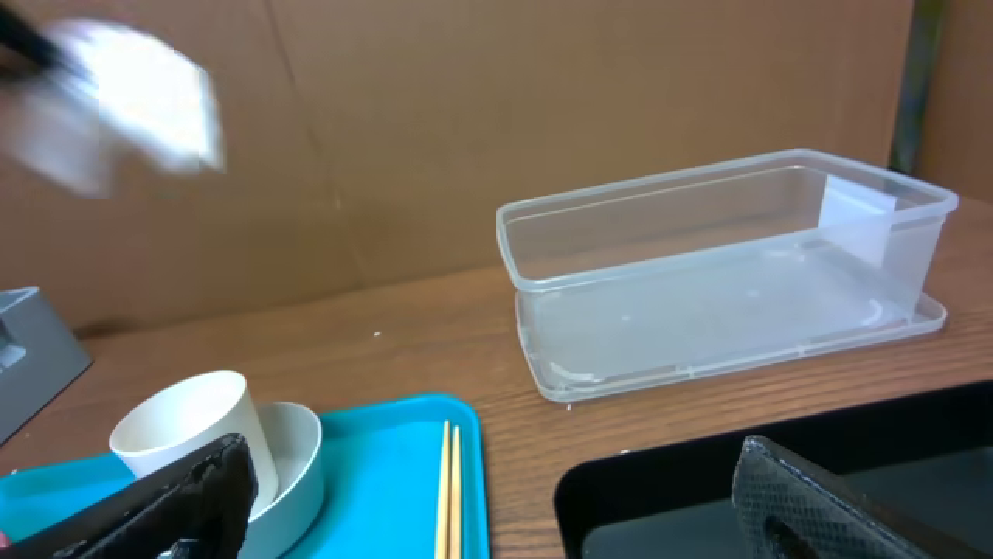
Prompt: If the image is rotated 180 degrees, which side of the chopstick seen at (450,479) does the cup seen at (202,402) end up on: left or right?
Response: Right

Prompt: If the frame were rotated by two half-turns, where would the cup seen at (202,402) sit relative to the chopstick seen at (450,479), left or right?
Response: Left

